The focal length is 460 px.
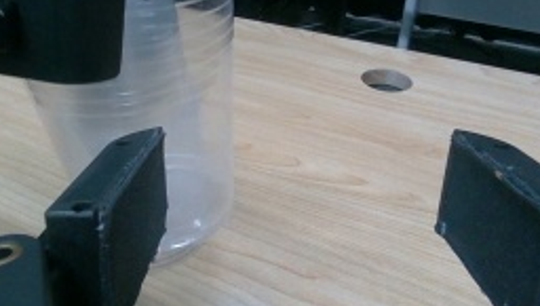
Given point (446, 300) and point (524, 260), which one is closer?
point (524, 260)

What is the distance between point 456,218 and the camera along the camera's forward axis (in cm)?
9.9

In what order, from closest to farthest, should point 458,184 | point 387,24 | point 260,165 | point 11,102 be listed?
point 458,184 → point 260,165 → point 11,102 → point 387,24

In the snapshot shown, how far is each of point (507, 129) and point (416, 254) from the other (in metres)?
0.18

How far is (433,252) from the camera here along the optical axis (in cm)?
27.6

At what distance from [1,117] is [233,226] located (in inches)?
9.42

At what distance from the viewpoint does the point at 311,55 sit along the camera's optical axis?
49.8cm

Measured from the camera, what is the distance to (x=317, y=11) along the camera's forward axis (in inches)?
88.37

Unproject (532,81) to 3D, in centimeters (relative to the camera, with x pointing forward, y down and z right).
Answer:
(46.3, -7.2, 26.4)

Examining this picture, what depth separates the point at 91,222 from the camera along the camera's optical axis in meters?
0.07

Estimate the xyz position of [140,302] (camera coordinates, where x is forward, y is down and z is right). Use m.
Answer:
(0.241, 0.079, -0.068)

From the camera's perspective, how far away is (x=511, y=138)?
14.86 inches

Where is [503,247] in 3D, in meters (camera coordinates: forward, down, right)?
(0.082, 0.017, 0.041)

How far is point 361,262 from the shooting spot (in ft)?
0.88

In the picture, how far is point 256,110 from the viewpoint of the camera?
0.40 m

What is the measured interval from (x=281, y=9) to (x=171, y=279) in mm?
1951

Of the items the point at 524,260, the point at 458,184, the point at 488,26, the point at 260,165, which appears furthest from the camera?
the point at 488,26

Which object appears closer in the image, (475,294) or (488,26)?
(475,294)

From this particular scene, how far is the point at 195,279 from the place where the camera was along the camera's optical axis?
0.26m

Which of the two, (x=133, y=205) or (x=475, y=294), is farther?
(x=475, y=294)

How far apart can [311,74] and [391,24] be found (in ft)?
6.21

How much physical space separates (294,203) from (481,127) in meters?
0.19

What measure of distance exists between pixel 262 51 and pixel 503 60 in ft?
5.63
